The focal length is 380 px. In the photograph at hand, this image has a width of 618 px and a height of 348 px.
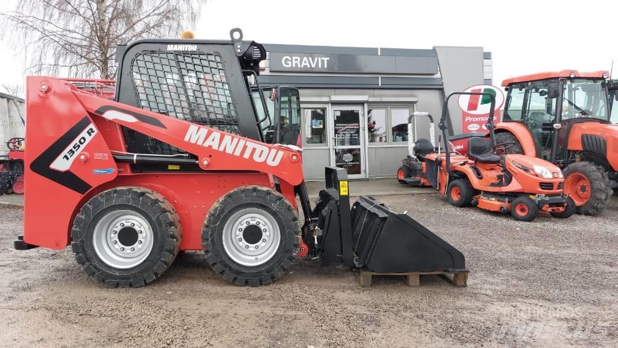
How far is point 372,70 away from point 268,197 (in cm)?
915

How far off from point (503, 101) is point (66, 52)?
41.2ft

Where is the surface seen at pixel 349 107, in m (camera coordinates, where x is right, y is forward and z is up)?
(1.26, 11.65, 2.07)

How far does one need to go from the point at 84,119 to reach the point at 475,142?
6746 mm

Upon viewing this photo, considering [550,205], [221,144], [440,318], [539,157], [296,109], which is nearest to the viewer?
[440,318]

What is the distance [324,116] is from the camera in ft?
37.8

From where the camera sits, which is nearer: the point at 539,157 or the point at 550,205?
the point at 550,205

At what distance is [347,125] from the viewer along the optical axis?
11680mm

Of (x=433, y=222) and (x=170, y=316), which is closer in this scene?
(x=170, y=316)

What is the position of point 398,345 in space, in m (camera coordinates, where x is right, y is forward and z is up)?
(0.60, 2.53, -1.16)

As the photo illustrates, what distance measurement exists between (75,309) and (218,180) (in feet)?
5.18

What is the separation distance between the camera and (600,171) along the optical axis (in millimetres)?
6996

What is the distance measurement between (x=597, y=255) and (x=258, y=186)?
431cm

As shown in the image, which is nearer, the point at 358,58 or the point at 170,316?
the point at 170,316

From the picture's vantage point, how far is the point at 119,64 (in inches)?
142

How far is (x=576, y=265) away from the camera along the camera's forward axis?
14.0 ft

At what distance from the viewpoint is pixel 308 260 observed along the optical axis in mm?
4332

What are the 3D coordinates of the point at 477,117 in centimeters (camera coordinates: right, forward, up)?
(520, 1162, 175)

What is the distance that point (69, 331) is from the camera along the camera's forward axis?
271 centimetres

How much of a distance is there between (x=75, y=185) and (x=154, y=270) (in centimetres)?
105

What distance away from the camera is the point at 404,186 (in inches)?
412

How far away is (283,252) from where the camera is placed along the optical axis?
11.5ft

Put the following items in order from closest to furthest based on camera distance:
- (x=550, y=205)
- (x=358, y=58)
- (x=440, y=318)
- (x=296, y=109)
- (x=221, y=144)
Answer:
(x=440, y=318), (x=221, y=144), (x=296, y=109), (x=550, y=205), (x=358, y=58)
